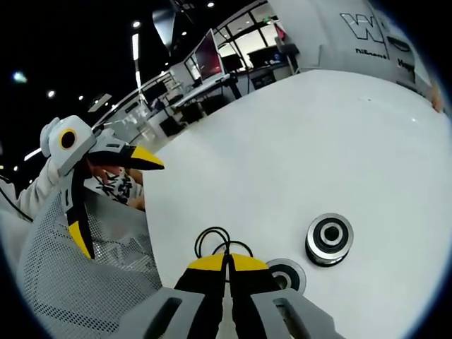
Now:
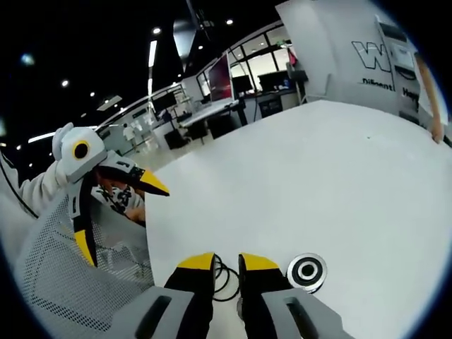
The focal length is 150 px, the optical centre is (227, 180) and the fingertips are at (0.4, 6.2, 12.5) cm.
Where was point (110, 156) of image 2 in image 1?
[99, 141]
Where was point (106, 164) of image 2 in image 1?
[96, 149]
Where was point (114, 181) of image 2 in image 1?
[107, 167]
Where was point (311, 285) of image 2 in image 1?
[338, 252]
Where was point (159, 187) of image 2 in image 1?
[153, 161]
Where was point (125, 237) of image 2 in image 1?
[129, 227]
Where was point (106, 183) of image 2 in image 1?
[100, 173]
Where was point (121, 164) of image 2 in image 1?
[111, 146]
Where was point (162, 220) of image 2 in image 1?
[162, 199]
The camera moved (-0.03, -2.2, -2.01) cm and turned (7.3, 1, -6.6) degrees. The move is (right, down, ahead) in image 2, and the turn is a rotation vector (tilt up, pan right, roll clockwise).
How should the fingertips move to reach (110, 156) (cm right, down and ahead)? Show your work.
Same point in image 1: (99, 141)
Lens distortion: too large to triangulate
Depth ≈ 18.6 cm
Right of the camera ≈ -19.0 cm
Down from the camera ≈ -3.9 cm
Offset = (right, down, depth) - fingertips = (-19.0, -3.9, 18.6) - (0.4, 6.2, 12.5) = (-19.4, -10.1, 6.1) cm
Between the fingers? no
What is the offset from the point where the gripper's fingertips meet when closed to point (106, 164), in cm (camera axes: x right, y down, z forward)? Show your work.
Same point in image 1: (96, 149)
Lens distortion: too large to triangulate
Depth ≈ 17.4 cm
Right of the camera ≈ -18.8 cm
Down from the camera ≈ -2.5 cm
Offset = (right, down, depth) - fingertips = (-18.8, -2.5, 17.4) - (0.4, 6.2, 12.5) = (-19.2, -8.7, 4.9) cm
Between the fingers? no
